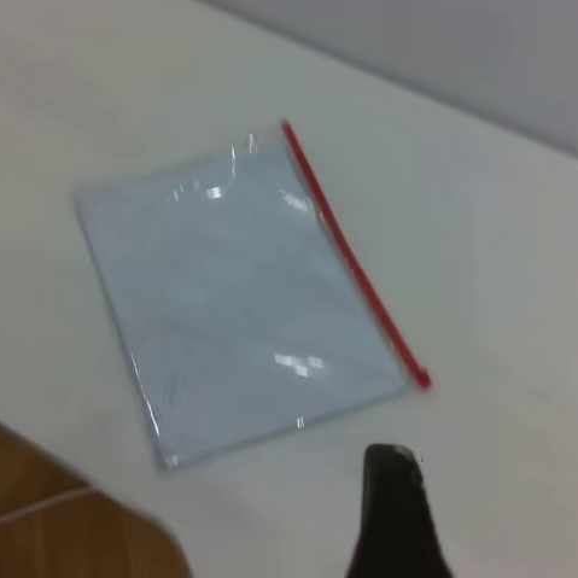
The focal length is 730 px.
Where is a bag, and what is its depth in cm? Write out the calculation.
Location: (243, 289)
Edge pixels: (119, 333), (354, 256)
Size in the image = sqrt((354 - 119)^2 + (333 - 256)^2) = 247 px
True size: about 22.7 cm
Distance from the camera = focal length * true size / size in the image = 730 * 22.7 / 247 = 67.1 cm
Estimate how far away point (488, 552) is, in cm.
53.7
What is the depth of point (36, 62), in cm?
82.2
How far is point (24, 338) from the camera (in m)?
0.617
